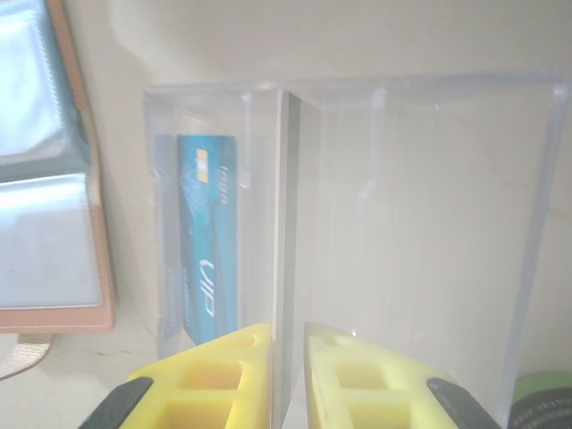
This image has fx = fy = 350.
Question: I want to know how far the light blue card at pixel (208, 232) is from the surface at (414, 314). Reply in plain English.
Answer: Around 3.5 inches.

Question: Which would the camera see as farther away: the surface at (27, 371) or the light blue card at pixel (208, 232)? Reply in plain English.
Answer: My answer is the surface at (27, 371).

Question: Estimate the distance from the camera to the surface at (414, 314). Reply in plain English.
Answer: I'd say 5.6 inches.

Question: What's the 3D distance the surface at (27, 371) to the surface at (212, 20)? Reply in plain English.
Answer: They're about 8.3 inches apart.

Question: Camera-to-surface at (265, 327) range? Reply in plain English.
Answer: Close to 3.3 inches.

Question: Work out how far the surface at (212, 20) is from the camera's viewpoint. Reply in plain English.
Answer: 5.3 inches or so.

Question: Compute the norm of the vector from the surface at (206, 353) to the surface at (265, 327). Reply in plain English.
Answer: It's about 0.7 inches.

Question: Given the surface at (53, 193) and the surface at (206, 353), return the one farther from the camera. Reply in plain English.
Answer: The more distant is the surface at (53, 193).

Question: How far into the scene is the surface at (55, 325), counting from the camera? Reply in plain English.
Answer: Approximately 6.4 inches.

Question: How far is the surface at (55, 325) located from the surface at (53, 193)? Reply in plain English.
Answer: Close to 2.5 inches.

